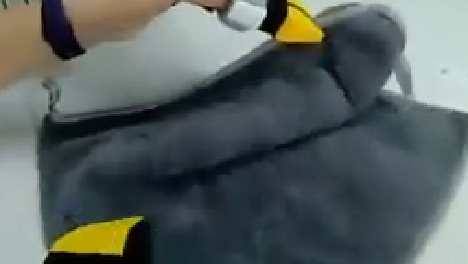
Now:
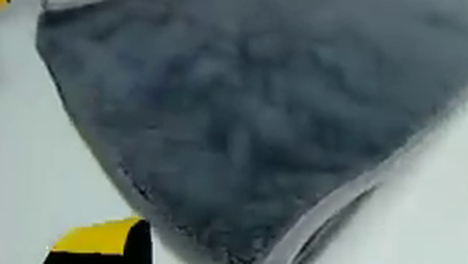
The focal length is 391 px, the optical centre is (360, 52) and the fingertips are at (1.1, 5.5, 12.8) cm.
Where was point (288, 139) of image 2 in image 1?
out of view
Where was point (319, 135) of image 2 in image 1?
out of view
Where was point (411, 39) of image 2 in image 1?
[375, 165]
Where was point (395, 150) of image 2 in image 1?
out of view
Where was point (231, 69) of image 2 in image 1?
[210, 218]
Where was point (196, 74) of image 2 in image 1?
[177, 223]
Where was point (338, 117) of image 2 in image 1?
out of view
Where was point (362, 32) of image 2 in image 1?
[328, 161]
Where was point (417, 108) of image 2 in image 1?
[391, 248]
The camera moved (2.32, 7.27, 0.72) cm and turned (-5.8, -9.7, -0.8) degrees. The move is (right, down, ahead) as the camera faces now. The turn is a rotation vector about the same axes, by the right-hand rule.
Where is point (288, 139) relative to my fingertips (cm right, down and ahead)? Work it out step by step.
In image 1: out of view, so can't triangulate
Depth ≈ 19.5 cm
Right of the camera ≈ -3.7 cm
Down from the camera ≈ 4.5 cm
From the fingertips = (right, down, depth) - fingertips = (-3.7, 4.5, 19.5) - (1.1, 5.5, 12.8) = (-4.8, -1.0, 6.7) cm
Is that point where the fingertips would close? no
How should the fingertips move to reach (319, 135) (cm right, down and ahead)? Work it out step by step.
In image 1: out of view, so can't triangulate
Depth ≈ 20.1 cm
Right of the camera = (x - centre x) · depth / focal length = (319 - 360) · 20.1 / 391 = -2.1 cm
Down from the camera = (y - centre y) · depth / focal length = (135 - 52) · 20.1 / 391 = 4.3 cm
From the fingertips = (right, down, depth) - fingertips = (-2.1, 4.3, 20.1) - (1.1, 5.5, 12.8) = (-3.2, -1.2, 7.3) cm
Is that point where the fingertips would close? no
